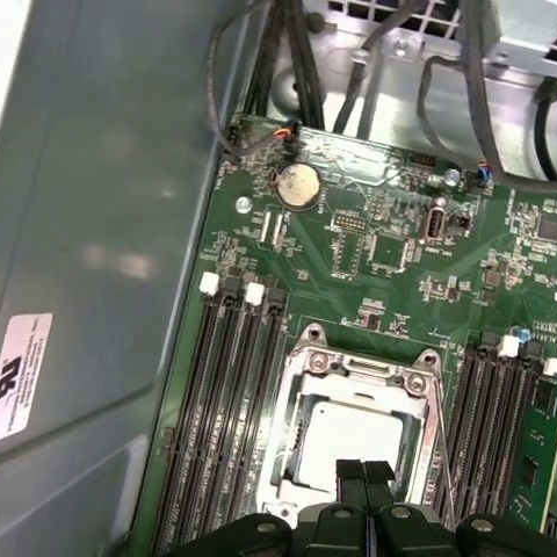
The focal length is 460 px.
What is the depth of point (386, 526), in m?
0.10
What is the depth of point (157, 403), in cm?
21.3
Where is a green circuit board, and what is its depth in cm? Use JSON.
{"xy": [355, 263], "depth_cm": 21.9}
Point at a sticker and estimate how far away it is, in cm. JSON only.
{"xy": [24, 339], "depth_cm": 10.8}
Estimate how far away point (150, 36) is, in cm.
13.5
